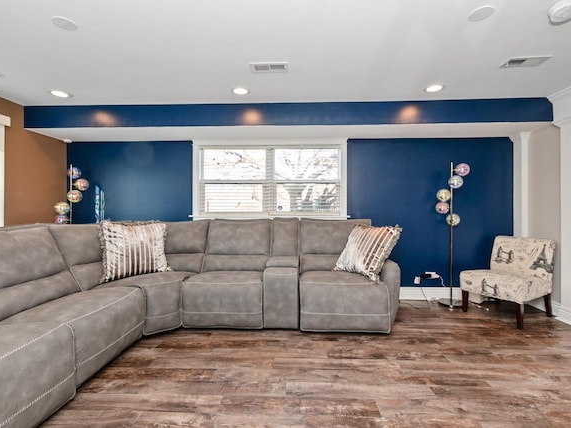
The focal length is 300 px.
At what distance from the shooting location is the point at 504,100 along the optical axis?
10.8 ft

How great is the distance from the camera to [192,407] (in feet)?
5.61

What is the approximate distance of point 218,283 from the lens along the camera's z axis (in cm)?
287

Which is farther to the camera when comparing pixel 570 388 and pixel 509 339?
pixel 509 339

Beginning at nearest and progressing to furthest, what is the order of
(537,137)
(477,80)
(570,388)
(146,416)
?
1. (146,416)
2. (570,388)
3. (477,80)
4. (537,137)

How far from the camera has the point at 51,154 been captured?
3.91m

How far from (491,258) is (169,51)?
410 centimetres

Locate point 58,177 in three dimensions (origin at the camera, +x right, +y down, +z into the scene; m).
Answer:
(-3.09, -0.50, 4.03)

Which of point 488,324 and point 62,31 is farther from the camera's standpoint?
point 488,324

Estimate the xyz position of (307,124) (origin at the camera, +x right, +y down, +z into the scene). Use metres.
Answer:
(0.25, -1.03, 3.41)

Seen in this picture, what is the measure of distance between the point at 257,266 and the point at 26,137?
10.4 ft

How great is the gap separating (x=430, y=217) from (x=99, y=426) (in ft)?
13.0

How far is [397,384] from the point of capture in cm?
194

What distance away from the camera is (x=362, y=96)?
3.23m

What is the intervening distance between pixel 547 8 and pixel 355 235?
2.20 m

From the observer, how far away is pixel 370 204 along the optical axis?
4.05 metres

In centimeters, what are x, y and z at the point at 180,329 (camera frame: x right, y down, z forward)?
(-102, 112, 288)

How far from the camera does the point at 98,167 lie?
4181 mm

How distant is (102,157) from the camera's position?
4.18 m

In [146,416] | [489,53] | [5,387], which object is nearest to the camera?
[5,387]

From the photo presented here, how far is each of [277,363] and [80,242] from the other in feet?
6.87

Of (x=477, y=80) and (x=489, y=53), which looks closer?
(x=489, y=53)

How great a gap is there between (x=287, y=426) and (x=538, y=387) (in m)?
1.66
